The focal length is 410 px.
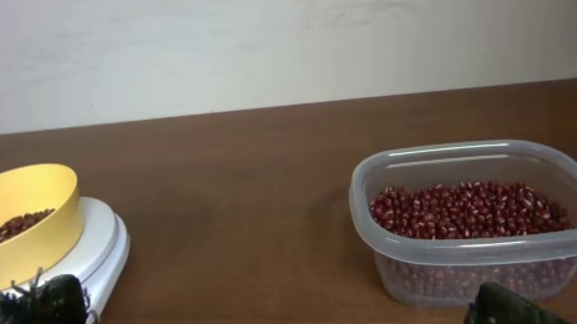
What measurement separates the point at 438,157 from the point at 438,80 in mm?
314

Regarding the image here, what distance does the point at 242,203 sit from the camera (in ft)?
1.391

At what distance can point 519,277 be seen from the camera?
256mm

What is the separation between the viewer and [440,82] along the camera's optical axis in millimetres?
605

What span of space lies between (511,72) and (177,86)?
1.643ft

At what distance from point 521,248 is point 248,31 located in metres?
0.455

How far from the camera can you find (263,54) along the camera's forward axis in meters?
0.590

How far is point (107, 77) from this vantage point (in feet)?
2.023

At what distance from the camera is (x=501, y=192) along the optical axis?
0.322 m

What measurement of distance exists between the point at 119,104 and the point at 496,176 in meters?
0.548

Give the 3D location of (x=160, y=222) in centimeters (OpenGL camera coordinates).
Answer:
(-13.1, -6.1, -41.2)

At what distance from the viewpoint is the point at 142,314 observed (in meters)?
0.314

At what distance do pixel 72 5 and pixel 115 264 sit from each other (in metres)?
0.415

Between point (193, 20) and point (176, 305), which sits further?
point (193, 20)

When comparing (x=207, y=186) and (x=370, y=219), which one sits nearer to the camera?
(x=370, y=219)

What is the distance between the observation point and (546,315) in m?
0.075

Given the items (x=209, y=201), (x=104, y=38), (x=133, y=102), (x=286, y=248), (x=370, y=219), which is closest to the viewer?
(x=370, y=219)

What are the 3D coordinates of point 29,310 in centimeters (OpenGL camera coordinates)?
(-4.8, -2.8, -7.5)

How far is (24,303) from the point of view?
7.5 cm

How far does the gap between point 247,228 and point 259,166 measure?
113 mm

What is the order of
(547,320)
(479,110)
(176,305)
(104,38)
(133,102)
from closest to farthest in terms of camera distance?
(547,320)
(176,305)
(479,110)
(104,38)
(133,102)

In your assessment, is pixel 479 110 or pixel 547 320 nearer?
pixel 547 320

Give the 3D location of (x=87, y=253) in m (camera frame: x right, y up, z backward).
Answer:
(-0.161, -0.074, -0.323)
